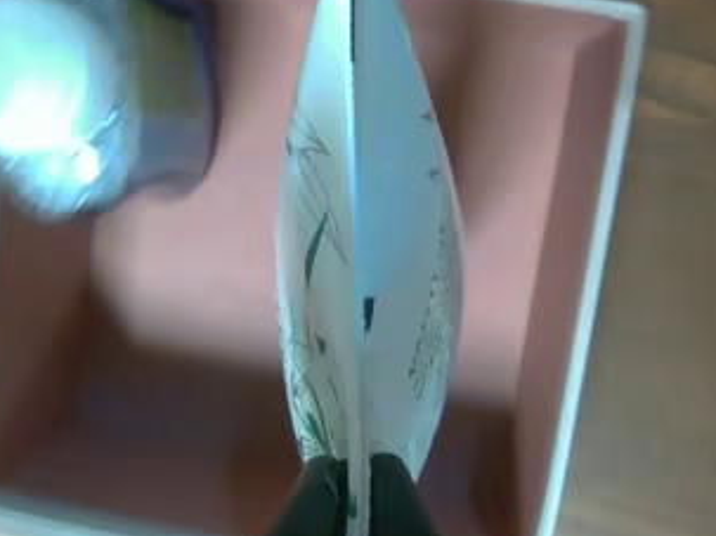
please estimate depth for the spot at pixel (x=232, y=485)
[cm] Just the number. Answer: 32.0
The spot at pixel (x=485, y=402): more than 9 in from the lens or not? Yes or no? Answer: yes
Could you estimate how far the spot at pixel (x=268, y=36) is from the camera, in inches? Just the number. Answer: 12.2
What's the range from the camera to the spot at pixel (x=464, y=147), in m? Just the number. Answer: 0.310
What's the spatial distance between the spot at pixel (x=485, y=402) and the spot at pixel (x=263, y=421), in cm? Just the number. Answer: 9.5
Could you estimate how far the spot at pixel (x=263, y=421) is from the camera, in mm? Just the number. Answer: 333
